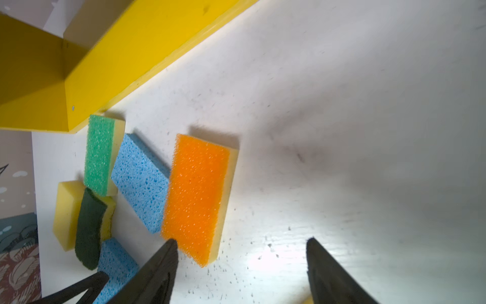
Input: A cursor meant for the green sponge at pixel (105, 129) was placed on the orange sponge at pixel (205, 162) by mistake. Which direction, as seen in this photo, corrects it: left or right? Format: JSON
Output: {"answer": "left"}
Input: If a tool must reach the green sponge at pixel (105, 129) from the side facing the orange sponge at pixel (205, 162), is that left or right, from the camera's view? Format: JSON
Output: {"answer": "right"}
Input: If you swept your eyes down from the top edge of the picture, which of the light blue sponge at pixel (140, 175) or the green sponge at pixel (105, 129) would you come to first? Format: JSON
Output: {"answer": "the green sponge"}
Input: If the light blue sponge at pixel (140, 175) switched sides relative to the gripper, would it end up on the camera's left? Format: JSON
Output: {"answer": "no"}
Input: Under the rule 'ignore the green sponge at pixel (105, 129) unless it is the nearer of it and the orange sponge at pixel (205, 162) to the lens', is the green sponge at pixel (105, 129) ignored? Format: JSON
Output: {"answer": "yes"}
